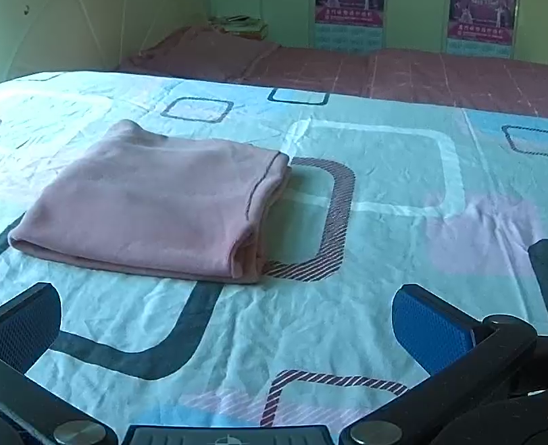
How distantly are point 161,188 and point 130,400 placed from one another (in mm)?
260

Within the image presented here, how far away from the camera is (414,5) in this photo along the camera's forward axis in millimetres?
2458

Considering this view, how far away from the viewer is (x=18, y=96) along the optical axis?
0.821m

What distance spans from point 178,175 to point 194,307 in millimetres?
195

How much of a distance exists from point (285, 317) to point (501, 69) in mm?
1903

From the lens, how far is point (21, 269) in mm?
440

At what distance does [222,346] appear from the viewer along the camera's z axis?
0.384 metres

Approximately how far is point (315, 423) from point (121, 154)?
39.1 cm

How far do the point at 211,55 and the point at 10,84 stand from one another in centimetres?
122.4

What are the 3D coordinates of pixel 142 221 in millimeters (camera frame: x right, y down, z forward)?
(-127, 0, 477)

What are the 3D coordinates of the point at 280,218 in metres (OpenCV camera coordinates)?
(0.007, -0.004, 0.550)

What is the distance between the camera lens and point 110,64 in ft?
5.512

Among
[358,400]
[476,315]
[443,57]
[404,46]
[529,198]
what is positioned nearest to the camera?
[358,400]

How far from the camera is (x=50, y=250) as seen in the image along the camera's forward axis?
1.501 ft

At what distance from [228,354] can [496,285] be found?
0.857ft

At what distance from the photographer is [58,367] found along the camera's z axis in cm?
34.8

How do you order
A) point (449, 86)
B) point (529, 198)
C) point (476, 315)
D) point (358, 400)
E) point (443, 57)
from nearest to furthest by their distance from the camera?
point (358, 400) < point (476, 315) < point (529, 198) < point (449, 86) < point (443, 57)

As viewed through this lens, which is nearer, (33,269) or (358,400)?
(358,400)

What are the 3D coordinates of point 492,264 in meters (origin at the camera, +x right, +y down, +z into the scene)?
(0.223, 0.046, 0.480)

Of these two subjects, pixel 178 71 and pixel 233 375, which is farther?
pixel 178 71

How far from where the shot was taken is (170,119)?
0.767 meters

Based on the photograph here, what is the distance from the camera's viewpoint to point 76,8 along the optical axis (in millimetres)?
1404

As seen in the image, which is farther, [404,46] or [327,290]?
[404,46]
